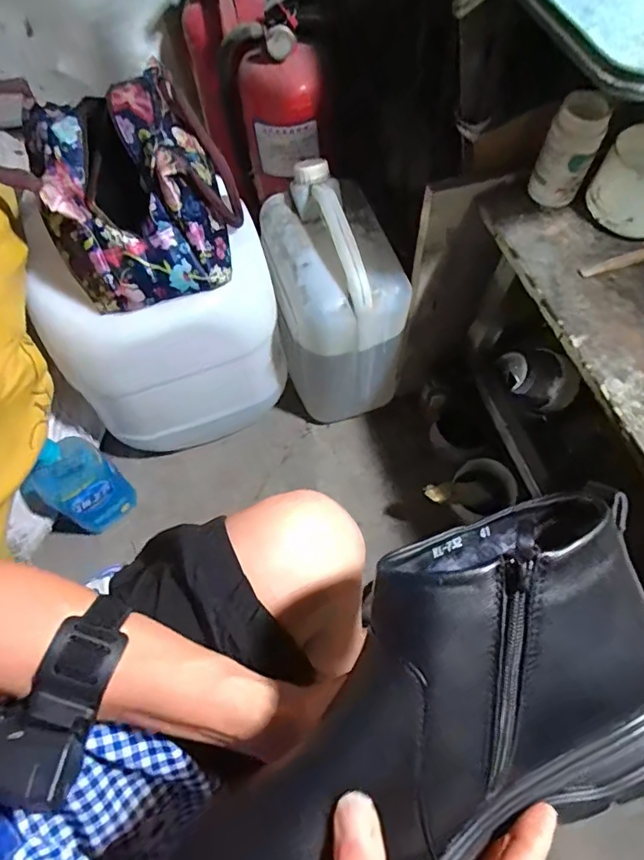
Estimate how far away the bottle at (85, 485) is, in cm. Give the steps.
Opposite edges: (38, 456), (134, 507)
Real size ≈ 14.7 cm
Size in the image = sqrt((134 - 38)^2 + (507 - 456)^2) = 109 px
Focal length ≈ 550 px
Distance = focal length * real size / size in the image = 550 * 14.7 / 109 = 74.2 cm
